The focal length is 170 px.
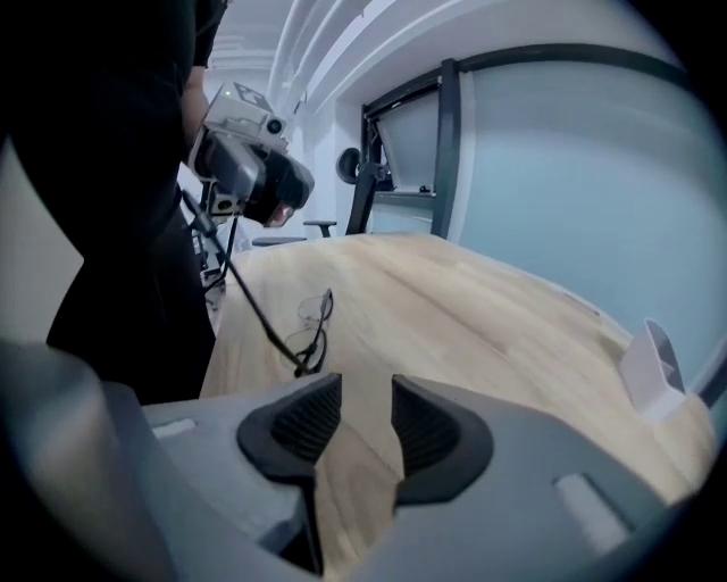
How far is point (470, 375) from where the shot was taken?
14.7 cm

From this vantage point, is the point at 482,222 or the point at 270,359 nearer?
the point at 270,359

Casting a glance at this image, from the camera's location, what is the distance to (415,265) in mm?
398

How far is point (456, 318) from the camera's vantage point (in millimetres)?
228

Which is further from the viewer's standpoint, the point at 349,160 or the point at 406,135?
the point at 406,135

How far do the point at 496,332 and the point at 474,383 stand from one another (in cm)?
10.3

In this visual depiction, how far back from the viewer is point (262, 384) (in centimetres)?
13.3

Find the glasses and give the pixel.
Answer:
(312, 326)

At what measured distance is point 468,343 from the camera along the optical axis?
185 mm

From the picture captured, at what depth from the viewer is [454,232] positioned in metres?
0.999

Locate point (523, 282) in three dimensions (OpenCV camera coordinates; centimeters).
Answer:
(41.0, -1.6, 34.9)

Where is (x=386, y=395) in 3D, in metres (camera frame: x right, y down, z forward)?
(0.020, 0.092, 0.134)

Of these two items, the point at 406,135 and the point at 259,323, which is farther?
the point at 406,135

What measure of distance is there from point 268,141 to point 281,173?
0.045 meters

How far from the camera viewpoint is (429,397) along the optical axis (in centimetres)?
8.0

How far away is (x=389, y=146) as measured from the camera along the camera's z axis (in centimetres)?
142.1

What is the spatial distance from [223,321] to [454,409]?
0.278 metres

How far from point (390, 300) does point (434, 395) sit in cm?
18.8
